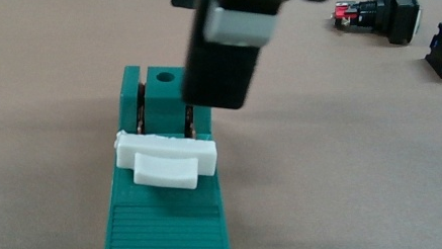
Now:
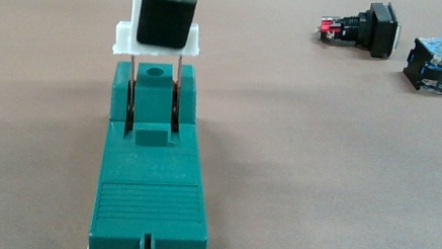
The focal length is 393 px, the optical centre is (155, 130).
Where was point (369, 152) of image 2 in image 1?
[396, 152]
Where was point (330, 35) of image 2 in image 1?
[345, 22]
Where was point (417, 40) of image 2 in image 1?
[441, 25]
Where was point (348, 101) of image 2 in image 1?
[369, 95]
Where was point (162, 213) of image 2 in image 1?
[180, 239]
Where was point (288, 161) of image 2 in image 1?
[310, 165]
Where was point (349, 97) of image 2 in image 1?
[370, 90]
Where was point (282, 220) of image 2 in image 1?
[307, 233]
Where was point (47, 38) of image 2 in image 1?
[47, 37]
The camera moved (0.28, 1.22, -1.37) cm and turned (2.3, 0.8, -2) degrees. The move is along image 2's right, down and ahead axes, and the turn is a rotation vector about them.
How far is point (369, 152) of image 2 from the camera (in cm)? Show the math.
Match in image 1: (396, 152)
Lens distortion: small
Corrected for the turn = (396, 152) rotated by (-2.3, -0.8, 2) degrees = (388, 176)
Disparity in y = 176 - 152 = 24 px
Pixels from centre = 176 - 130 = 46 px
Depth = (focal length × move down - pixels from centre × move ahead) / disparity = (393 × 1.22 - 46 × (-1.37)) / 24 = (479.46 - (-63.02)) / 24 = 542.48 / 24 = 22.6 cm
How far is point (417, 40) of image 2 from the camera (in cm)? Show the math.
Match in image 1: (441, 25)
Lens distortion: small
Corrected for the turn = (441, 25) rotated by (-2.3, -0.8, 2) degrees = (433, 52)
Disparity in x = 433 - 417 = 16 px
Pixels from centre = 433 - 155 = 278 px
Depth = (focal length × move right - pixels from centre × move ahead) / disparity = (393 × 0.28 - 278 × (-1.37)) / 16 = (110.04 - (-380.86)) / 16 = 490.9 / 16 = 30.7 cm
